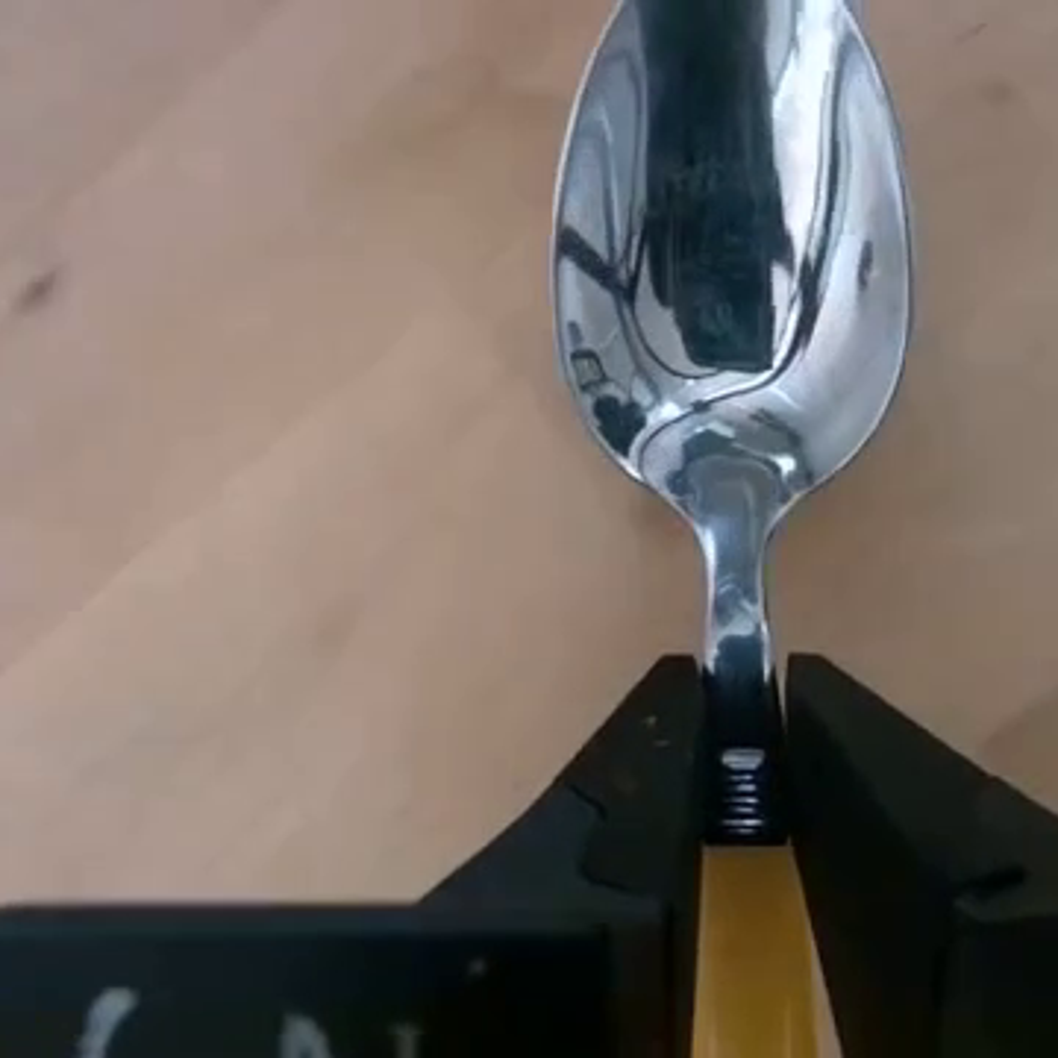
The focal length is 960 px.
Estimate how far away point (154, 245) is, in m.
0.135
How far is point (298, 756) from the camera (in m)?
0.137
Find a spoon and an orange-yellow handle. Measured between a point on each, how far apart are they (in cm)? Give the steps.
Spoon: at (736, 265), depth ≈ 10.6 cm
Orange-yellow handle: at (753, 1003), depth ≈ 10.4 cm
Offset in the image plane ≈ 8.1 cm
Depth offset = 10.6 - 10.4 = 0.2 cm
Straight-line distance = √(offset in the image plane² + depth offset²) = √(8.1² + 0.2²) = 8.1 cm
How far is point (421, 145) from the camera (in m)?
0.130
